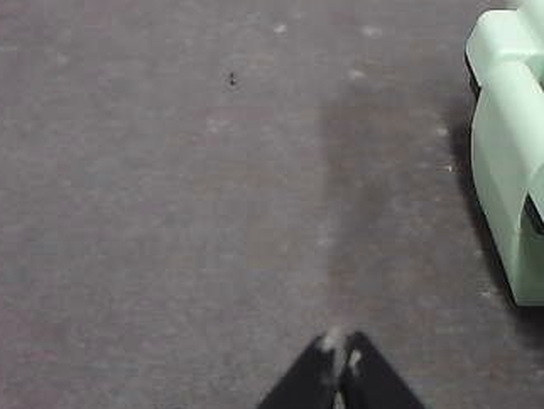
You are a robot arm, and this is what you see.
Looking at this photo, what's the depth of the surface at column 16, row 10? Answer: roughly 53.5cm
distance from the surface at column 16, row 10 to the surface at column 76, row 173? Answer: roughly 21.5cm
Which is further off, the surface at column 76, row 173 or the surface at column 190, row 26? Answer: the surface at column 190, row 26
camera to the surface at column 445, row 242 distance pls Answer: roughly 33.2cm
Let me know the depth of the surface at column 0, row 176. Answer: roughly 37.0cm
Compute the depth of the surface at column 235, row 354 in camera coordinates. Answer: roughly 28.0cm
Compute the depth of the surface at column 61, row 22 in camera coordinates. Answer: roughly 52.0cm
